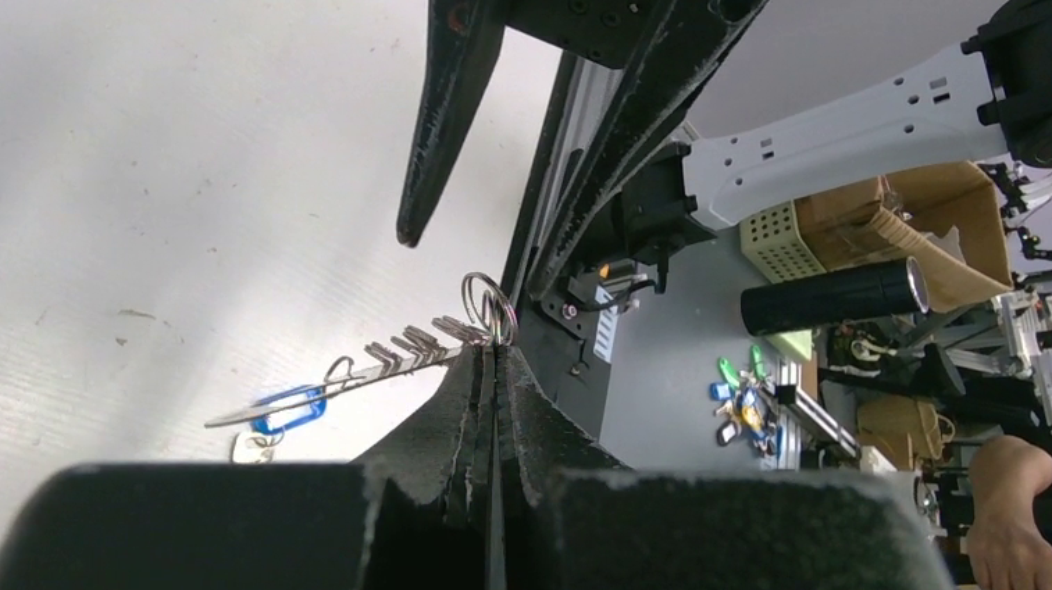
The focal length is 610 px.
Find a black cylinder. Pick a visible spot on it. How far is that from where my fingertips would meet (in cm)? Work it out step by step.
Where the fingertips would meet: pixel (497, 361), depth ≈ 14.9 cm
Black cylinder: pixel (877, 290), depth ≈ 74.0 cm
Forward = object depth − fingertip depth = 74.0 − 14.9 = 59.1 cm
Right of the fingertips ≈ 46.4 cm
Down from the fingertips ≈ -1.3 cm
Total distance = √(forward² + right² + down²) = √(59.1² + 46.4² + (-1.3)²) = 75.1 cm
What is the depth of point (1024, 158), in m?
0.353
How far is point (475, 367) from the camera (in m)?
0.124
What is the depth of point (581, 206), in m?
0.149
